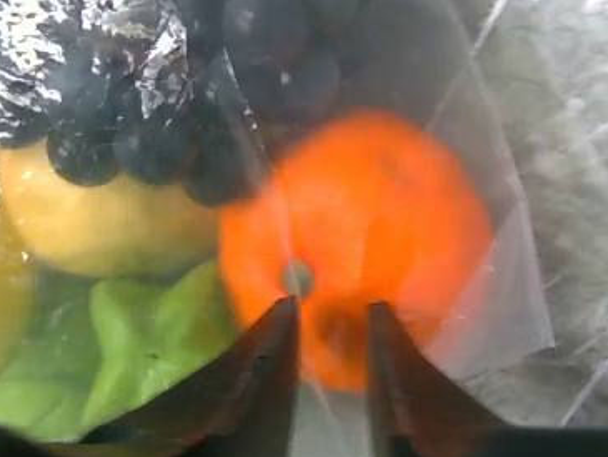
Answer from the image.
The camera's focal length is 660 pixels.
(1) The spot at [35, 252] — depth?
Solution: 173 mm.
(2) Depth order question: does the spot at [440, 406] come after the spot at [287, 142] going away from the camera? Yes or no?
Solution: No.
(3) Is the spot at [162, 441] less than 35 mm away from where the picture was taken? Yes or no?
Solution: No.
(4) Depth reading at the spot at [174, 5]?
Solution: 153 mm.
